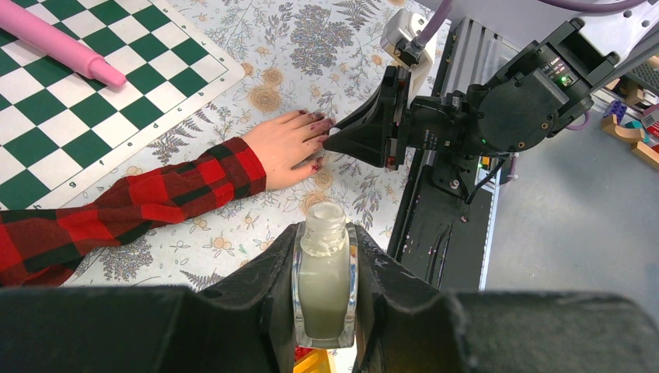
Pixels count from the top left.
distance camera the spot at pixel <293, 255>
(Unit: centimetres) 11.2
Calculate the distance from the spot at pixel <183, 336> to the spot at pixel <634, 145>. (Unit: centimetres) 90.6
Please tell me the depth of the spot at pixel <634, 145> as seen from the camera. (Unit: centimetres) 67.5
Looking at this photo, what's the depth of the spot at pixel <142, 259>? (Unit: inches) 14.0
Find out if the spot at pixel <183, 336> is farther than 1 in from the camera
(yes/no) yes
